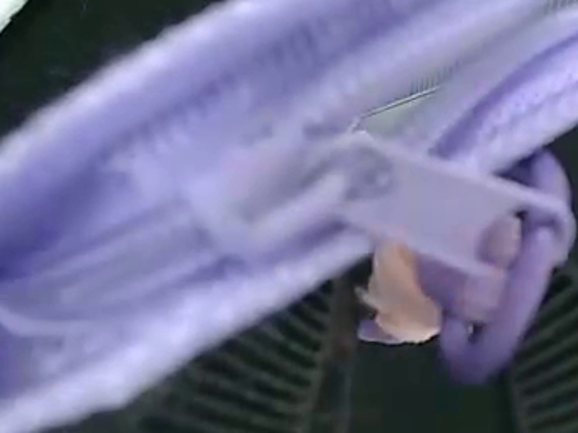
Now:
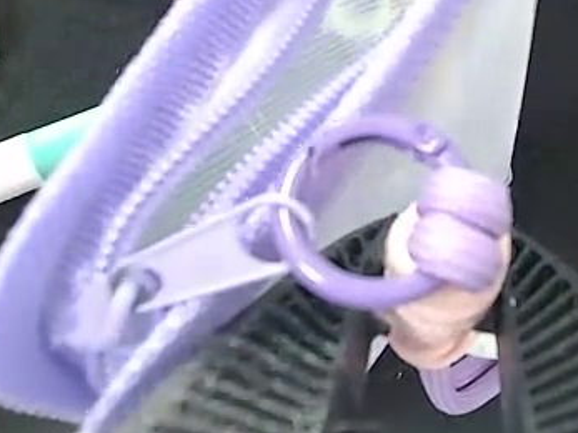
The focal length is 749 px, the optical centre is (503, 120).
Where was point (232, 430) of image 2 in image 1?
on the gripper
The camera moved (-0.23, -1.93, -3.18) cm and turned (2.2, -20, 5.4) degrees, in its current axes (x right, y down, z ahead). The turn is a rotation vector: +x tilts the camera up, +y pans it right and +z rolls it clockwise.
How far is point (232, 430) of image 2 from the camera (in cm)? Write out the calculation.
Same point in image 1: it moves with the camera, so can't triangulate
Depth by eye: about 8.6 cm
